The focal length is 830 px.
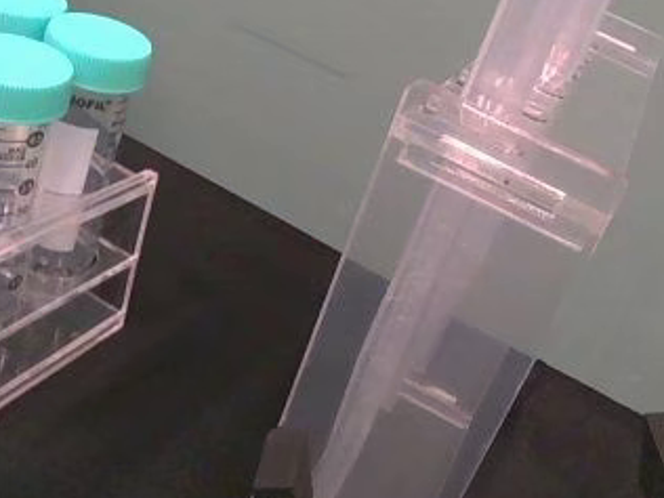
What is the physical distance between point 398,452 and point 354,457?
0.035ft

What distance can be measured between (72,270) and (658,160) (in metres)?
0.458

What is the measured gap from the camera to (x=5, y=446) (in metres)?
0.297

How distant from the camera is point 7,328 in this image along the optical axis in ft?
0.951

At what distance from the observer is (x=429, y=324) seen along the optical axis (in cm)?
17.3

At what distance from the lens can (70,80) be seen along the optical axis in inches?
10.21

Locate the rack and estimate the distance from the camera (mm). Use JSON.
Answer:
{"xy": [446, 347], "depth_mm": 174}

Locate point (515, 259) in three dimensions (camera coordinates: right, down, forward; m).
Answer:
(0.036, 0.002, 0.160)

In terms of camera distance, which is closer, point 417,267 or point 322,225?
point 417,267

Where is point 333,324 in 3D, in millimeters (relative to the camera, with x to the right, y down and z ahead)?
(1, 16, 181)

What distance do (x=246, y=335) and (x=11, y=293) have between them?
11.0cm

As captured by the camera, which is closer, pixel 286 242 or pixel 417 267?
pixel 417 267

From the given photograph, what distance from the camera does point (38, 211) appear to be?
0.289 meters

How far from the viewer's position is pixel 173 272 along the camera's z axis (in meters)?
0.394

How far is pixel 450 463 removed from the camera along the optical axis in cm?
18.6

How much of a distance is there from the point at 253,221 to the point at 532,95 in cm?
29.6

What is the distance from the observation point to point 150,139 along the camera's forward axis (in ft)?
2.721
